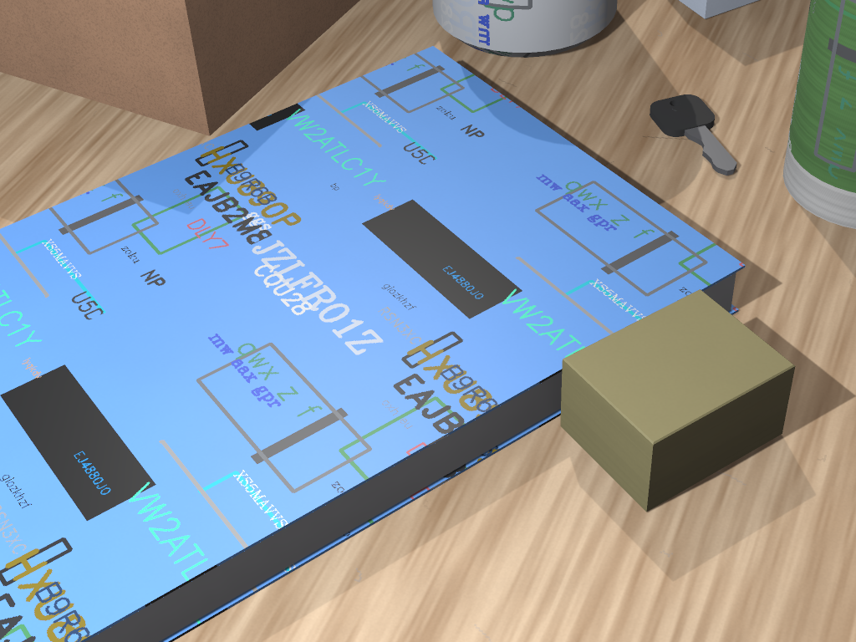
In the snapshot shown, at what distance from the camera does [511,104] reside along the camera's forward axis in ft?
1.644

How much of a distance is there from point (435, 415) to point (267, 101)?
0.204 m

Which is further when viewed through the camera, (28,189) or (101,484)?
(28,189)

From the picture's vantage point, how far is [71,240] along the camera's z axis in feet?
1.491

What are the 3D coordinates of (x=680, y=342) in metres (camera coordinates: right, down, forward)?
(0.072, 0.006, 0.393)

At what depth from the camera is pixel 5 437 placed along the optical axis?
390mm

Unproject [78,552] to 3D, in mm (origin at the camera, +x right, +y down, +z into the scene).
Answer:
(-91, 60, 359)

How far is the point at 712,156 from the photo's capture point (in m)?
0.501

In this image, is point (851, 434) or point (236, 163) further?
point (236, 163)

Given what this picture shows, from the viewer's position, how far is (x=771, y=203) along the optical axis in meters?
0.484

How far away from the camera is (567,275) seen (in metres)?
0.431

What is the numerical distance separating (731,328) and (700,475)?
0.043m

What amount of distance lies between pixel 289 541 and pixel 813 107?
228mm

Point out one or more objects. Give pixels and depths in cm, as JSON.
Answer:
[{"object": "key", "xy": [693, 126], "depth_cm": 51.4}]

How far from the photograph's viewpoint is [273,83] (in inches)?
21.84

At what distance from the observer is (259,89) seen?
1.807 feet
